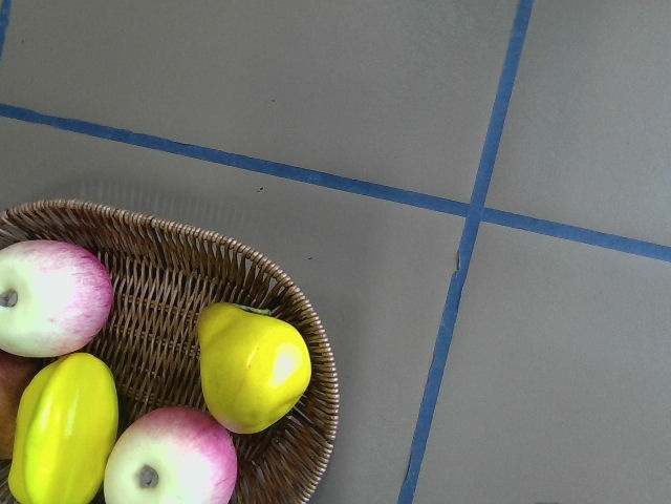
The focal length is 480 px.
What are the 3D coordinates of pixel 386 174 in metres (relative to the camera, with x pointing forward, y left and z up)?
(0.354, -0.036, 0.055)

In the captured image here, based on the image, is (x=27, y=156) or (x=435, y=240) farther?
(x=27, y=156)

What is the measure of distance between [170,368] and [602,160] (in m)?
0.344

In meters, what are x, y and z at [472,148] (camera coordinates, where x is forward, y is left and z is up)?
(0.347, -0.097, 0.073)

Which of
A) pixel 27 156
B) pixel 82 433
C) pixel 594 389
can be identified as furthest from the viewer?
pixel 27 156

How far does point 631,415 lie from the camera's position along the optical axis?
334 millimetres

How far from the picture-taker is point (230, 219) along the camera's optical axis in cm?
36.6

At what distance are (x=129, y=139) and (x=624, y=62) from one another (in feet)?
1.199

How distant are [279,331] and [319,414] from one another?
0.068 meters

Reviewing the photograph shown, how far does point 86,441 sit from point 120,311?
0.307 feet

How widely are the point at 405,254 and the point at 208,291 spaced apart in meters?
0.148

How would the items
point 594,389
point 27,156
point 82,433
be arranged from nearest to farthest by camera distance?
point 82,433
point 594,389
point 27,156

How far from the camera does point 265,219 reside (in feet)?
1.193

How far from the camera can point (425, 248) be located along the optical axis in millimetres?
351

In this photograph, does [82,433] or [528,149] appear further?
[528,149]

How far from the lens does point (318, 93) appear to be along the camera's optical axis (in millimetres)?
360

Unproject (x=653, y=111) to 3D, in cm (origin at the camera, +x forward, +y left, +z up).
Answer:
(33.3, -21.9, 9.6)

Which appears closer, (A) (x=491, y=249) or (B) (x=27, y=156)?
(A) (x=491, y=249)

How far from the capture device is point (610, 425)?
0.336 metres

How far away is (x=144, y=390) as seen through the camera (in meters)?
0.364

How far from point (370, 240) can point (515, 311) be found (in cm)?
11.4

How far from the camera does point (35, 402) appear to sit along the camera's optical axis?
315 mm

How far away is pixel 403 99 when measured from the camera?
1.158ft
